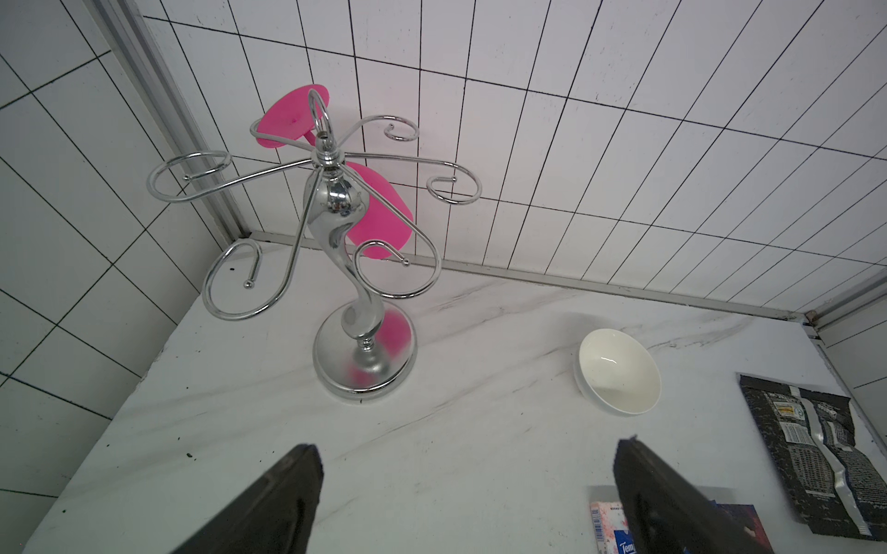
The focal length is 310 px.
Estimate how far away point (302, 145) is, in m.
0.247
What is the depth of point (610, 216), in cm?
52.2
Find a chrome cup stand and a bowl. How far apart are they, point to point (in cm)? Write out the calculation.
Chrome cup stand: at (365, 341), depth ≈ 43.1 cm
Bowl: at (617, 372), depth ≈ 48.5 cm
Difference across the image ≈ 38.1 cm
Depth difference = 48.5 − 43.1 = 5.4 cm
Straight-line distance = √(difference across the image² + depth difference²) = √(38.1² + 5.4²) = 38.5 cm
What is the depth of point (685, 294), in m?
0.648
